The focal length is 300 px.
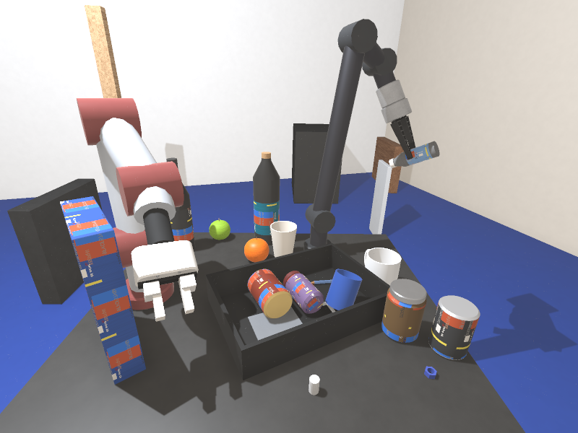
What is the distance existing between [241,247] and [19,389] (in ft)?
3.73

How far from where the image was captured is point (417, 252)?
2340mm

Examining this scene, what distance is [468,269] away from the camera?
6.985ft

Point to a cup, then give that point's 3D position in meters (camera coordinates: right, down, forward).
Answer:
[283, 238], at (-0.016, 0.067, 0.912)

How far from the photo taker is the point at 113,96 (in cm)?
177.5

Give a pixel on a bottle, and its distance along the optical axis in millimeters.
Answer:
(266, 198), 969 millimeters

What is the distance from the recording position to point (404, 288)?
63.8 cm

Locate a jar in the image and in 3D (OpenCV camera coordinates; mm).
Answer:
(404, 310), at (236, 193, 617)

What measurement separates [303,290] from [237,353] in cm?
21.7

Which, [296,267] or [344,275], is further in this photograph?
[296,267]

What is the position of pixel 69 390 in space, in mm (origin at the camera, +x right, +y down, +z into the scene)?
(-390, 310, 535)

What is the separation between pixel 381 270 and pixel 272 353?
13.86 inches

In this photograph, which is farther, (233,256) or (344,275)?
(233,256)

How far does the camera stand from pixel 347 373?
0.58 metres

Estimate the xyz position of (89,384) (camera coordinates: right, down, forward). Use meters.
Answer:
(-0.363, 0.305, 0.548)

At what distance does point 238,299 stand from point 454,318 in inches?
19.09

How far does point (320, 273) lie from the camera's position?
0.89 meters

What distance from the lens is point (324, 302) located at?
753 millimetres

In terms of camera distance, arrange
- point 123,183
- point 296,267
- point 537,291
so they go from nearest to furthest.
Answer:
1. point 123,183
2. point 296,267
3. point 537,291

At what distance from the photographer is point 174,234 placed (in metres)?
0.95
